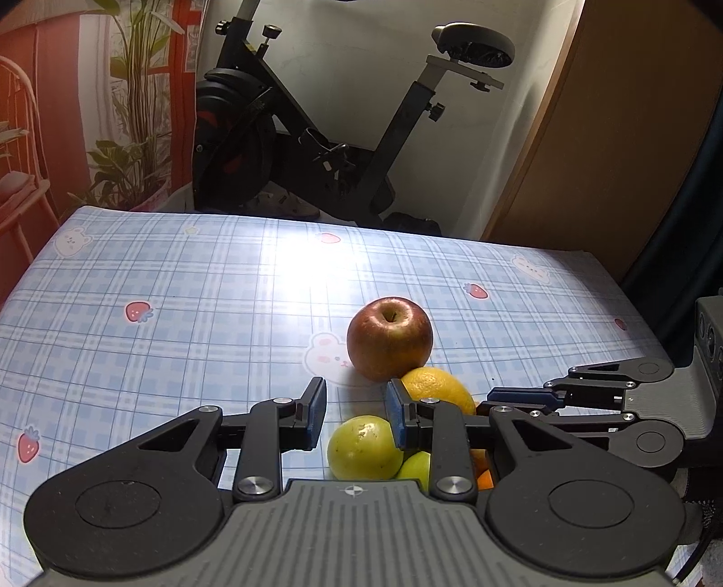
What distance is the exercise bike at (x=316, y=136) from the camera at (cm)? 75.7 cm
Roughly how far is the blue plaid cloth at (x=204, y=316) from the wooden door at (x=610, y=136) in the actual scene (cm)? 64.9 cm
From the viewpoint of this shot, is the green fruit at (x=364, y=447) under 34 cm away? Yep
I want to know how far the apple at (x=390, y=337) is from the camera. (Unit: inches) 8.9 in
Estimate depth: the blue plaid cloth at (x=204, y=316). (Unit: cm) 27.2 cm
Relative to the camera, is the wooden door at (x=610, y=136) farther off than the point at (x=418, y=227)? Nope
